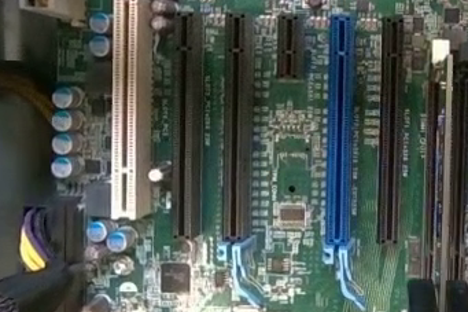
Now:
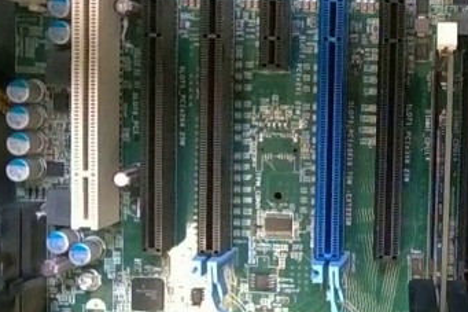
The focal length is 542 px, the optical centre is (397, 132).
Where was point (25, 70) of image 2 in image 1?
[66, 79]
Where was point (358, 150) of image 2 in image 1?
[363, 149]
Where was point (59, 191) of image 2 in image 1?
[97, 186]
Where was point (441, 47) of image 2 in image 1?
[436, 60]
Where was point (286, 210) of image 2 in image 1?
[299, 202]
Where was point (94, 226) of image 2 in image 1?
[132, 216]
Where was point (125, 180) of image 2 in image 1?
[159, 176]
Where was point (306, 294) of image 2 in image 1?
[317, 276]
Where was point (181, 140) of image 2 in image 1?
[207, 141]
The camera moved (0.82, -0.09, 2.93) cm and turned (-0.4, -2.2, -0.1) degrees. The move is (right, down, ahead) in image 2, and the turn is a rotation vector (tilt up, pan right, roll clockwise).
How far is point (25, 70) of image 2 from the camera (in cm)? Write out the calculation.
Match in image 1: (66, 79)
Lens distortion: too large to triangulate
Depth by eye ≈ 19.3 cm
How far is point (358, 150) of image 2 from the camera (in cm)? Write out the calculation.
Match in image 1: (363, 149)
Lens distortion: small
Without the rotation = (363, 149) rotated by (0.4, 2.2, 0.1) degrees = (384, 145)
Shift in x = 384 − 358 = 26 px
Pixels from centre = 384 − 397 = -13 px
Depth = (focal length × move right − pixels from centre × move ahead) / shift = (542 × 0.82 − (-13) × 2.93) / 26 = (444.44 − (-38.09)) / 26 = 482.53 / 26 = 18.6 cm
